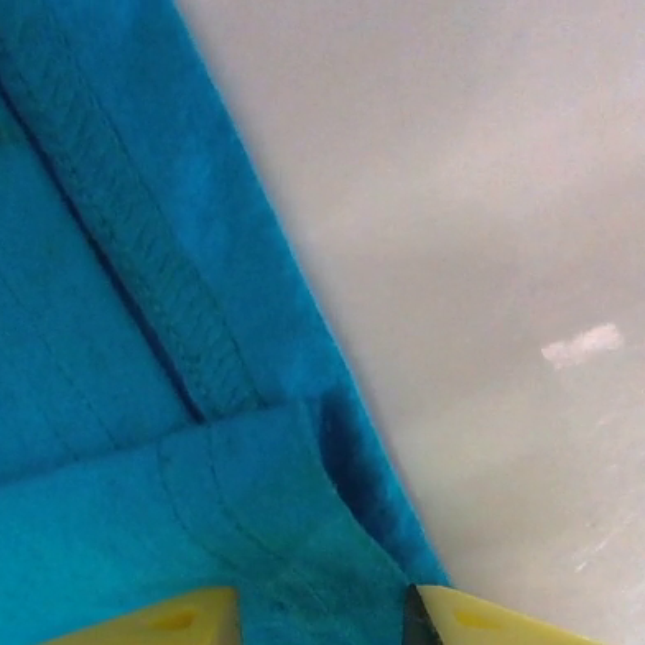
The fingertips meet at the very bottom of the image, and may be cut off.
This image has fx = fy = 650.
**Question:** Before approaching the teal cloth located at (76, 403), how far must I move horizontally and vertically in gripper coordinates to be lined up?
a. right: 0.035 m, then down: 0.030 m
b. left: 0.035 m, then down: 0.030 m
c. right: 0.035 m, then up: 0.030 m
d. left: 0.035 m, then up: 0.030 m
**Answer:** d

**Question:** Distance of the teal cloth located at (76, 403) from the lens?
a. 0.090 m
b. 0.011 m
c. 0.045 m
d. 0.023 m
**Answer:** a

